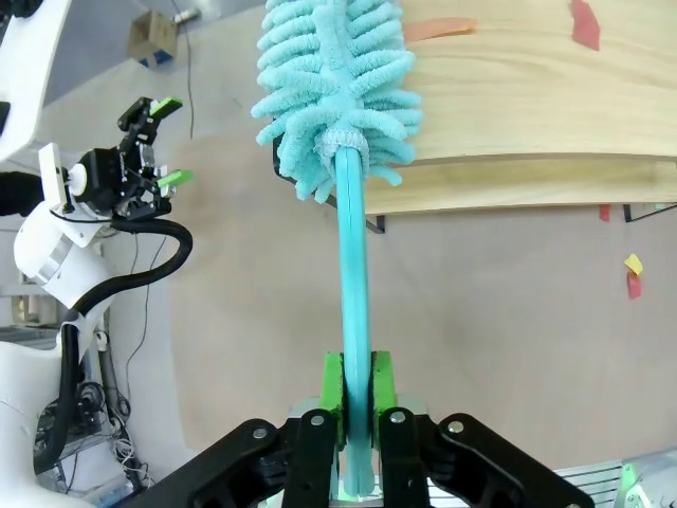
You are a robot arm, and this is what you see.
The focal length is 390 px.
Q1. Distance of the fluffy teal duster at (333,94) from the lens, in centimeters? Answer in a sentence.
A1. It's about 13.9 centimeters away.

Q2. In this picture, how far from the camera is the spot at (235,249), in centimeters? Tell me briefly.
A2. Looks like 64.9 centimeters.

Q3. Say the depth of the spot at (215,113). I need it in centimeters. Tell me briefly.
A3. 163.1 centimeters, roughly.

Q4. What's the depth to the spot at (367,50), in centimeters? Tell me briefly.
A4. 14.2 centimeters, roughly.

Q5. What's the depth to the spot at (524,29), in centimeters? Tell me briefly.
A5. Estimated at 19.1 centimeters.

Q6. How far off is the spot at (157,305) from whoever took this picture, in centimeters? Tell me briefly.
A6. Around 178.7 centimeters.

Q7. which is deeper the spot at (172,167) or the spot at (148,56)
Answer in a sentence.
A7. The spot at (148,56) is the more distant one.

